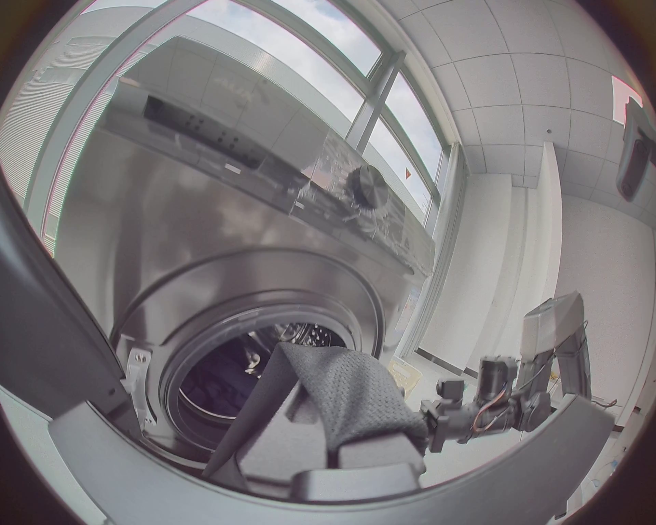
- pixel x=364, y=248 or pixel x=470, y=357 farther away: Pixel x=470, y=357.
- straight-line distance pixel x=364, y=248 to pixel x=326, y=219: 7.7 centimeters.
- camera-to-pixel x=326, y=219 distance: 19.5 centimeters.
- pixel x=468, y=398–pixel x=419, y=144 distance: 263.6 centimeters.
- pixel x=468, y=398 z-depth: 112.0 centimeters.
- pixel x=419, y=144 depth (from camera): 159.1 centimeters.
